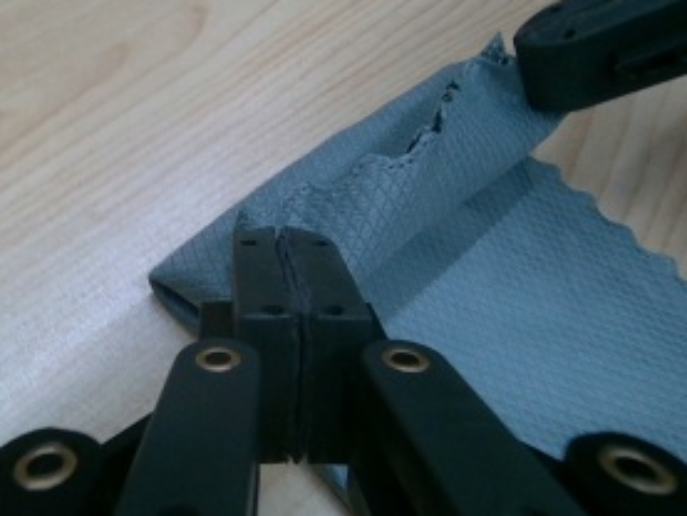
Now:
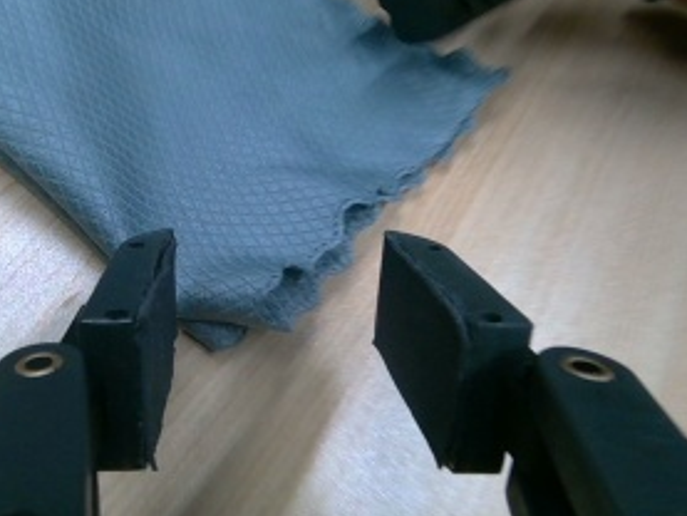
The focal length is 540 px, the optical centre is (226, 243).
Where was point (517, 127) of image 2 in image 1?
out of view
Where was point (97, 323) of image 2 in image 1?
on the gripper
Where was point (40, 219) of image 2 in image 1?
out of view
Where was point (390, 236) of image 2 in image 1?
on the gripper
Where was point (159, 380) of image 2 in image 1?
on the gripper
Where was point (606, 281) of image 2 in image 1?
out of view
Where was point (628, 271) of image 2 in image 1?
out of view
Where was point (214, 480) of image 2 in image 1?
out of view
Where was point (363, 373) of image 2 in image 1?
out of view
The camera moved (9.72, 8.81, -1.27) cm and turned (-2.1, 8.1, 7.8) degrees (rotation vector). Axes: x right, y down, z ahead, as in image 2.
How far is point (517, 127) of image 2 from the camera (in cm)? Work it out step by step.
Match in image 1: out of view, so can't triangulate
Depth by eye ~ 16.8 cm
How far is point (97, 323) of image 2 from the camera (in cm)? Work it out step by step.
Match in image 1: it moves with the camera, so can't triangulate
Depth by eye ~ 6.8 cm
